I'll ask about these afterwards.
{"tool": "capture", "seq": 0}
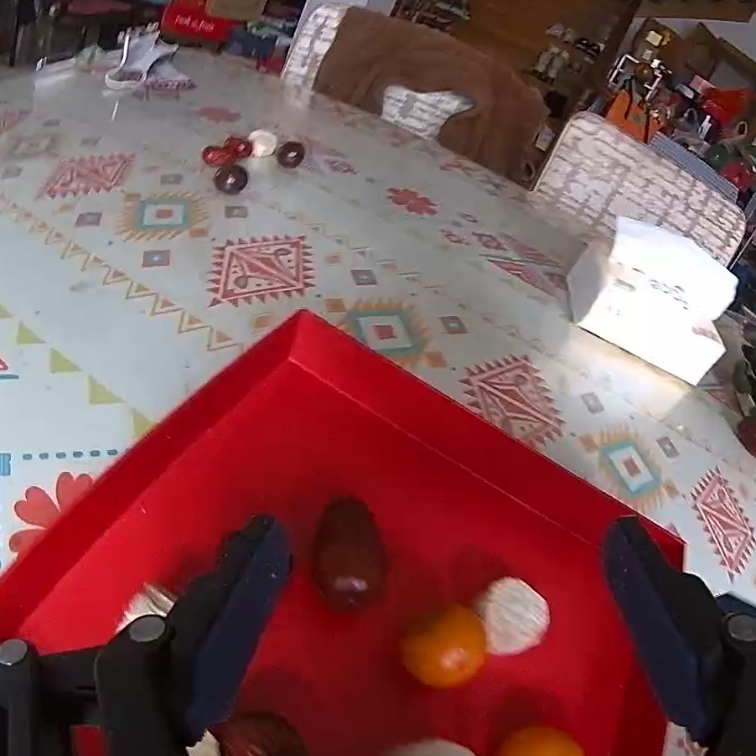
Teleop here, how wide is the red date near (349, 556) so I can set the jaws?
Around 2.8 cm across.
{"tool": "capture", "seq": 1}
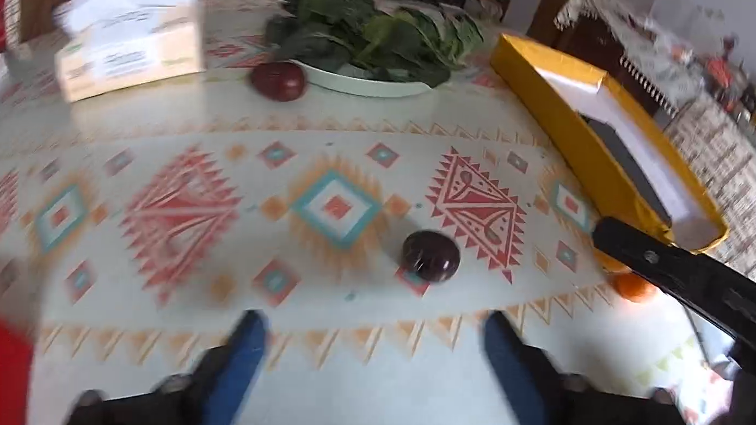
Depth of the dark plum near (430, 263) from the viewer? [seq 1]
I'd say 15.8 cm.
